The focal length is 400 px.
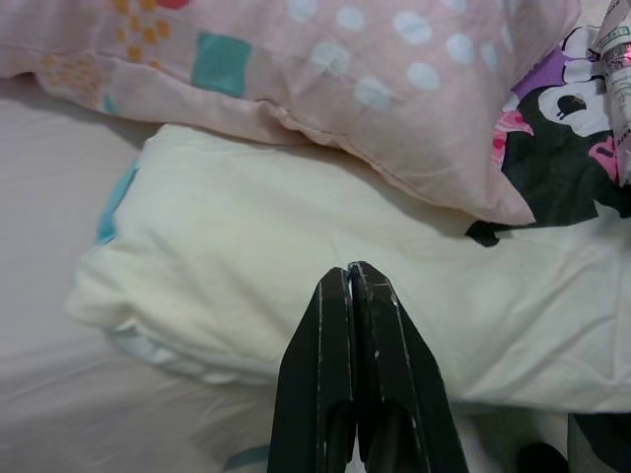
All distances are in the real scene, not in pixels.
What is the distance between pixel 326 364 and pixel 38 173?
0.33 metres

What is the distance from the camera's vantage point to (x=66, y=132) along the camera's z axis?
335mm

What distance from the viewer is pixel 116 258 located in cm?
18.1

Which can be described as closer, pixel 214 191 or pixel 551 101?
pixel 214 191

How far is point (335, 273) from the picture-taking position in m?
0.10

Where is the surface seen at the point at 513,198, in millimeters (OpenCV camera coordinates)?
(94, -17, 195)

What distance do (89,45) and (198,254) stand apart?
0.571 ft

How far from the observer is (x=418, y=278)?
0.612 feet

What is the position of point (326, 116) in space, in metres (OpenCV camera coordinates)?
(0.004, -0.056, 0.194)

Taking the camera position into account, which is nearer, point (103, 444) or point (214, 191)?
point (214, 191)

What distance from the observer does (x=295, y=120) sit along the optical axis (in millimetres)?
205

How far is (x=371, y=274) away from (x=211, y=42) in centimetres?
16.5

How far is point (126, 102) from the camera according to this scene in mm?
264

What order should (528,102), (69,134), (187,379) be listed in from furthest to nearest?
(69,134) → (528,102) → (187,379)

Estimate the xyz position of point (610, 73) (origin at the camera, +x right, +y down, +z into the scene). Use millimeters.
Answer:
(194, -107, 269)

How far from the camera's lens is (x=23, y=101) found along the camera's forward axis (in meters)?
0.36

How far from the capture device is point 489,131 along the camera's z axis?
18.2 cm

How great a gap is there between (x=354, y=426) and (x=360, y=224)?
0.13 meters

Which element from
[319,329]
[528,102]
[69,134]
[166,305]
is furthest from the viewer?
[69,134]

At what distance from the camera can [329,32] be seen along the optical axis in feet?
0.59

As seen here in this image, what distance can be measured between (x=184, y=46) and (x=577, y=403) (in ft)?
0.89

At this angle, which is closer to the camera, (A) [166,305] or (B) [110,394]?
(A) [166,305]

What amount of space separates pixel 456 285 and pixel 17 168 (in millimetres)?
340
